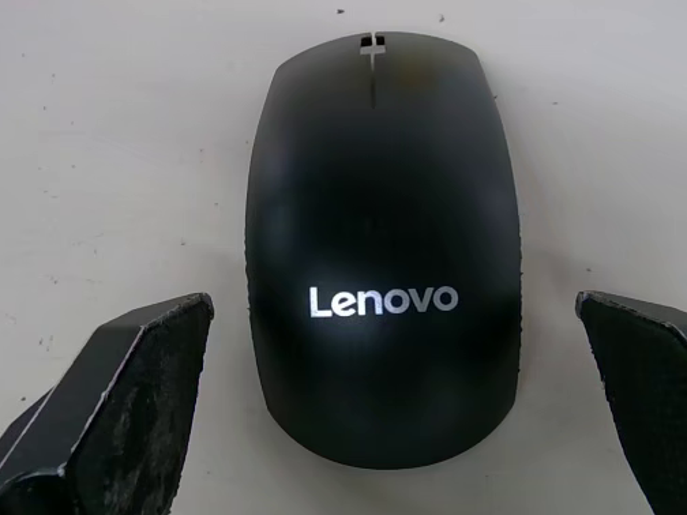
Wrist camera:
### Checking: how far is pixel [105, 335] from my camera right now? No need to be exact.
Approximately 3 in.

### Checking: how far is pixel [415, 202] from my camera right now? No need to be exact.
Approximately 4 in.

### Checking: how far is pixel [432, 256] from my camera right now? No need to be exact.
Approximately 4 in.

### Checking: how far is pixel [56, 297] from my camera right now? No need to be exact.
Approximately 5 in.

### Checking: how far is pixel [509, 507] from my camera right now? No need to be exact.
Approximately 4 in.

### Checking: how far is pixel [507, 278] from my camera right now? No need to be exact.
Approximately 4 in.

